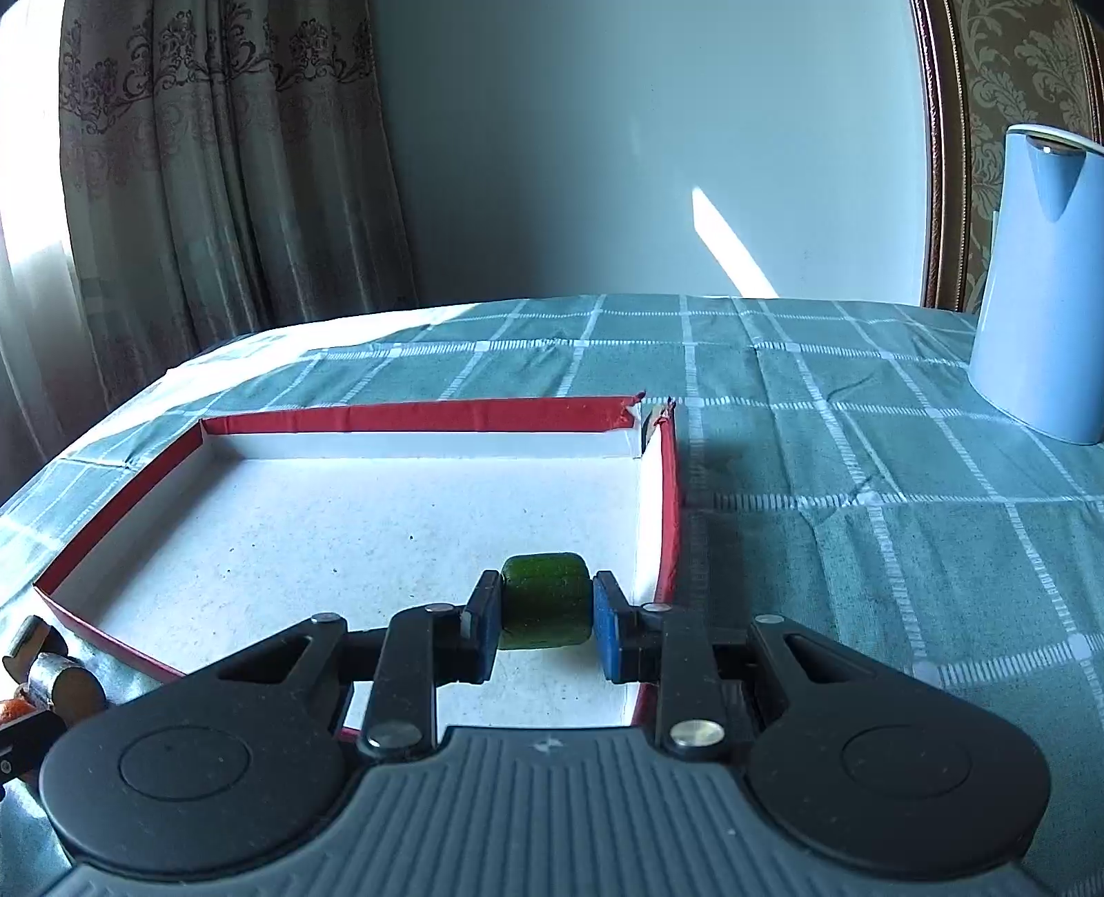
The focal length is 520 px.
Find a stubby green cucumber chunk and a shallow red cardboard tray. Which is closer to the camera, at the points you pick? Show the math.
Stubby green cucumber chunk: at (546, 608), depth ≈ 13.3 cm
Shallow red cardboard tray: at (415, 418), depth ≈ 29.1 cm
Comparison: 13.3 < 29.1
Closer to the camera: stubby green cucumber chunk
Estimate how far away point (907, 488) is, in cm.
22.4
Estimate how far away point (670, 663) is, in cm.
7.4
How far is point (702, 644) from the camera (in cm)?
7.9
